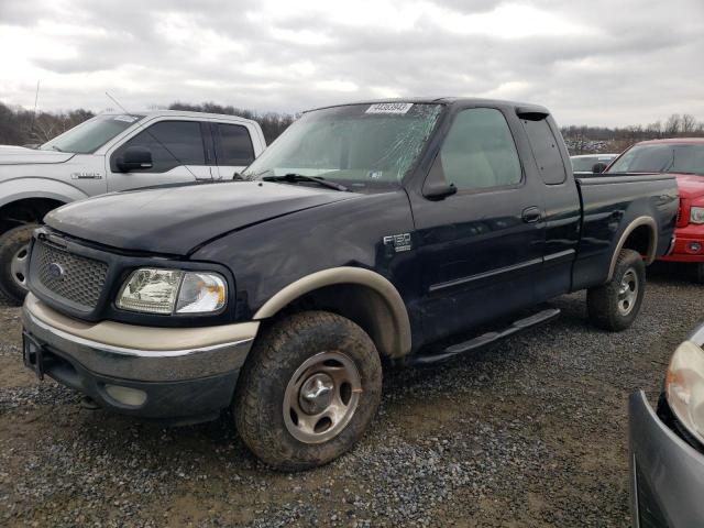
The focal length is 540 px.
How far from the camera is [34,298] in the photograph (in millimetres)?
2738

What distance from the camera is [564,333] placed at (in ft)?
15.8

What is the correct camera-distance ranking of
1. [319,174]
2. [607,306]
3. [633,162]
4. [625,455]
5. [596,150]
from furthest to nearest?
[596,150], [633,162], [607,306], [319,174], [625,455]

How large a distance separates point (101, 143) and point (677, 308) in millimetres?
6310

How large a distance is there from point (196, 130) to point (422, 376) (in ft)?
13.6

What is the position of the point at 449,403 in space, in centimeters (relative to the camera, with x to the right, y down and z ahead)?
(62, 88, 339)

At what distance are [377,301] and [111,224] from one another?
4.40 feet

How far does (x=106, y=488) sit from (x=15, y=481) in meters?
0.44

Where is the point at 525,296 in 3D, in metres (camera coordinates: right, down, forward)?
(1.19, 0.22, 3.67)

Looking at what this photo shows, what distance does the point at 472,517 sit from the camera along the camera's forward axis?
233 centimetres

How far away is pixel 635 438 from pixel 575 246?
247cm

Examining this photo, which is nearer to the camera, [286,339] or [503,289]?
[286,339]

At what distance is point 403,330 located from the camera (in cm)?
287

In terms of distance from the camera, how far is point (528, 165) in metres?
3.77

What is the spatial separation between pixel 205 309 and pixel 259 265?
0.29 m

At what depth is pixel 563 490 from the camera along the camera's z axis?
253 centimetres

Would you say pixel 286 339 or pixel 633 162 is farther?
pixel 633 162

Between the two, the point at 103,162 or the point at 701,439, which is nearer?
the point at 701,439

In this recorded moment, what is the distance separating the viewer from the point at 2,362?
3824mm

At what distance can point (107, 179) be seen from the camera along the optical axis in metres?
5.39

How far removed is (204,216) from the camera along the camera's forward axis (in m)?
2.41

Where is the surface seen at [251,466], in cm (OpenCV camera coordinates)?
(-49, 100, 263)

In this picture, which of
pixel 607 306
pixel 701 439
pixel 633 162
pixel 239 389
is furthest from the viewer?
pixel 633 162
